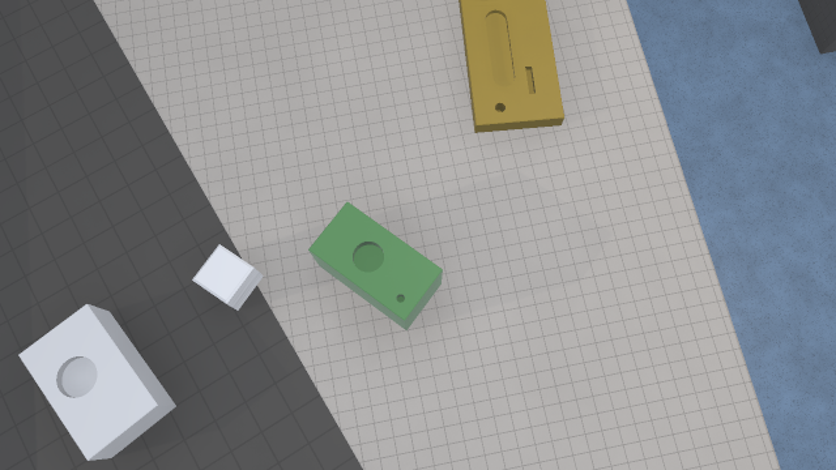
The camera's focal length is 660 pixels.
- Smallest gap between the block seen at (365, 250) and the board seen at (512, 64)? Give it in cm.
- 10.1 cm
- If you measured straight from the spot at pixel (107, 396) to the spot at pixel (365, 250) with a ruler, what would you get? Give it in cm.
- 17.2 cm
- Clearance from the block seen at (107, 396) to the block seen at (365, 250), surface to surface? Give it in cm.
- 12.3 cm
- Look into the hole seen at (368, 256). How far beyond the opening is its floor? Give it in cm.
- 0.8 cm
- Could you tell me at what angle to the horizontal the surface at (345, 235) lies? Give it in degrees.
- 0 deg
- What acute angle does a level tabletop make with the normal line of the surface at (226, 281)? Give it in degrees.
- 90 deg
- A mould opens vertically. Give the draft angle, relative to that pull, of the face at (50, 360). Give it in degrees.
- 90 deg
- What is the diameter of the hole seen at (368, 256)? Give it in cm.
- 1.9 cm
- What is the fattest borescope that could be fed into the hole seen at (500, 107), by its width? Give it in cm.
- 0.7 cm
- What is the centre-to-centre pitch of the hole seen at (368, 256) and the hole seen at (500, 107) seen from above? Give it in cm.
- 14.1 cm
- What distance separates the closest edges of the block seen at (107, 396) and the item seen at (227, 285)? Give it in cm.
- 5.7 cm
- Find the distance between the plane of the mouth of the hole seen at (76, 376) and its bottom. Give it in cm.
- 0.6 cm
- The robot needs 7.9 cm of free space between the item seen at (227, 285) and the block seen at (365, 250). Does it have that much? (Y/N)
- N
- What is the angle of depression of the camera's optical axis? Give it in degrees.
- 74 deg
